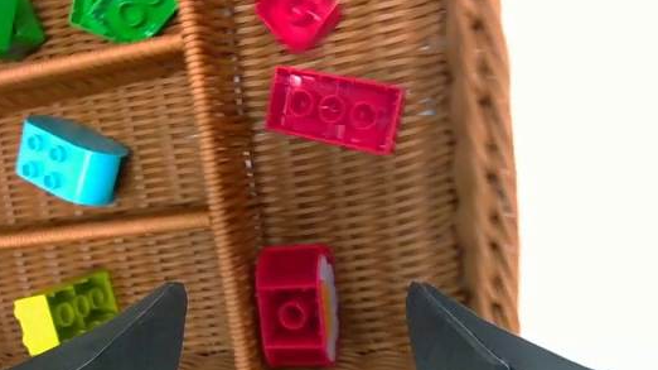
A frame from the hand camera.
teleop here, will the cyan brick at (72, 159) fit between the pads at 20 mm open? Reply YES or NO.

NO

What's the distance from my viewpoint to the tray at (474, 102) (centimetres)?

19.4

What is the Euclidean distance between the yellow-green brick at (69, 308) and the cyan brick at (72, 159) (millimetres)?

85

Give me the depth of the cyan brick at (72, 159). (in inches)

10.7

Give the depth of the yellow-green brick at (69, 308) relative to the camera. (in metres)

0.282

